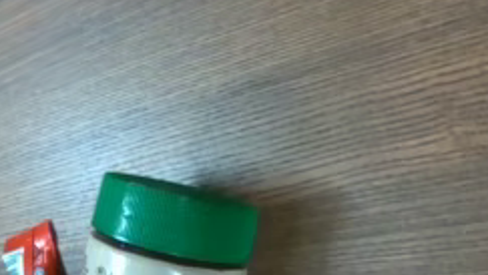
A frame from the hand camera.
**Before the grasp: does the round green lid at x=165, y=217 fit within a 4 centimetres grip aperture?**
yes

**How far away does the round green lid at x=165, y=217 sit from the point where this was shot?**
23.9 centimetres

